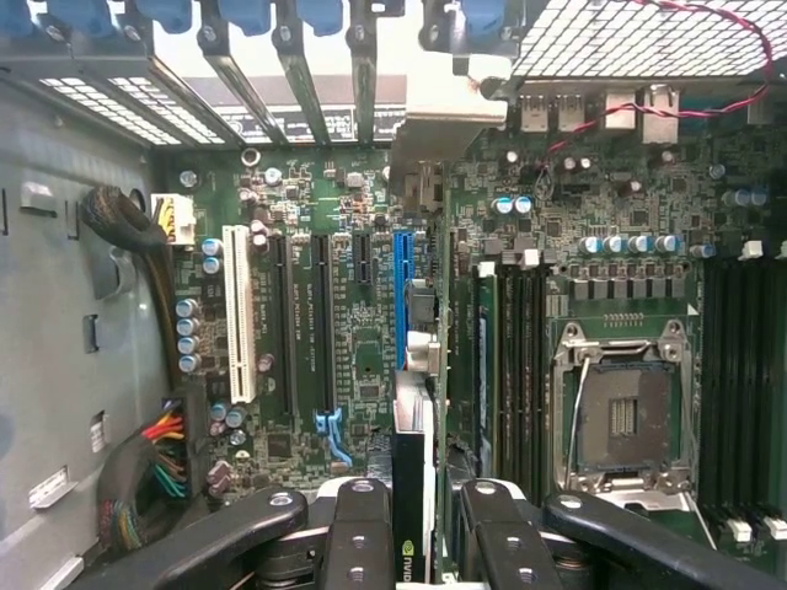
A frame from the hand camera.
From the camera's own point of view, is the square metal-framed processor socket toward its right or left? Answer in JSON. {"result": "right"}
Which vertical edge of the frame is not the closest one to the square metal-framed processor socket, right or left? Answer in JSON. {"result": "left"}
